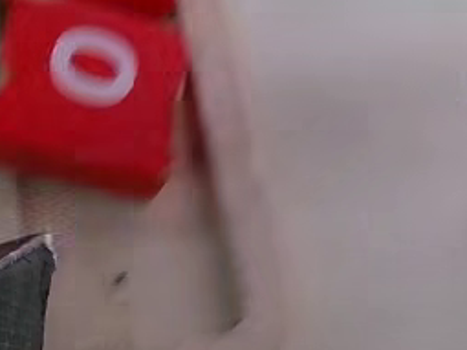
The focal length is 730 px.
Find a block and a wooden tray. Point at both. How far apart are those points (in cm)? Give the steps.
Block: at (94, 76), depth ~ 11.4 cm
Wooden tray: at (167, 283), depth ~ 11.3 cm
Offset in the image plane ~ 3.5 cm
Depth offset = 11.4 - 11.3 = 0.1 cm
Total distance = sqrt(offset in the image plane**2 + depth offset**2) = sqrt(3.5**2 + 0.1**2) = 3.5 cm
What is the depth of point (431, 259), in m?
0.121
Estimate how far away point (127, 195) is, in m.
0.116
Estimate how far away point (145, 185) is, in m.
0.114
